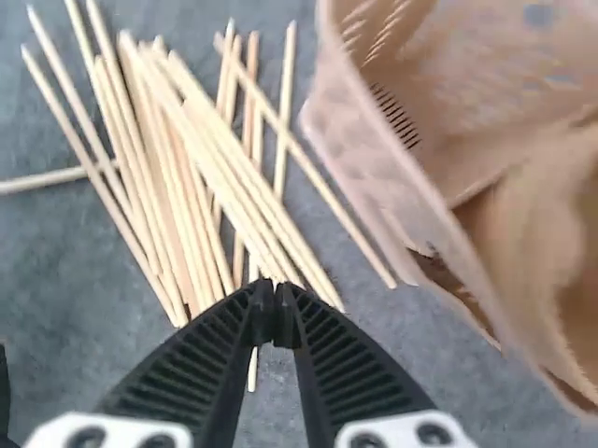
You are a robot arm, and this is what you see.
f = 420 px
pixel of the basket = (439, 131)
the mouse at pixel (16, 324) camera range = Not in view.
